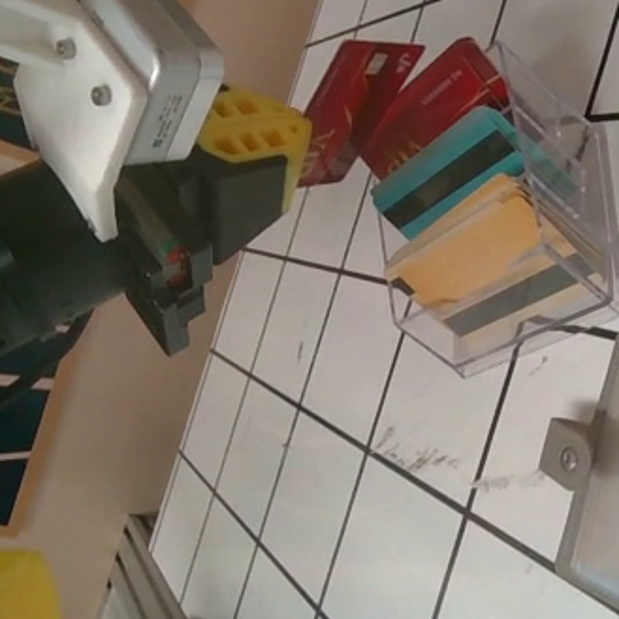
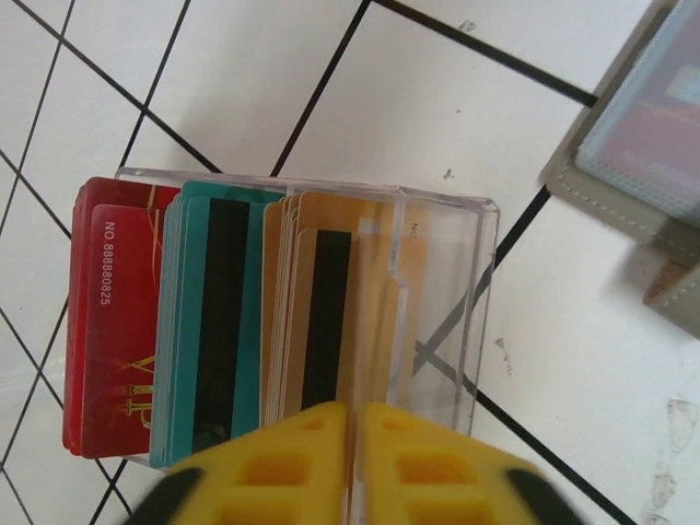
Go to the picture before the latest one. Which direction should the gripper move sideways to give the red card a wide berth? left
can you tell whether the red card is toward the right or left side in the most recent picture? left
